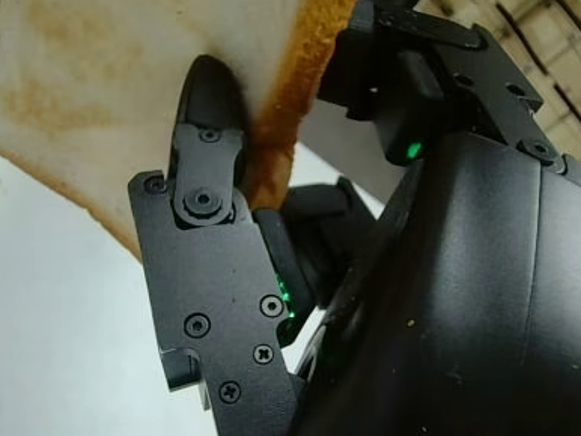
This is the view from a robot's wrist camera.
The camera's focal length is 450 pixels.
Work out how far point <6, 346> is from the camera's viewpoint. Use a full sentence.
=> Point <6, 346> lies at roughly 23.7 cm from the camera.
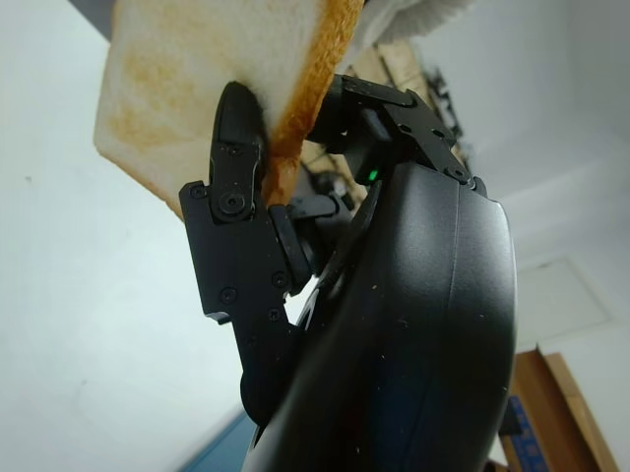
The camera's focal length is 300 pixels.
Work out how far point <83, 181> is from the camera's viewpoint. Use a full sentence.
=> Point <83, 181> lies at roughly 29.0 cm from the camera.
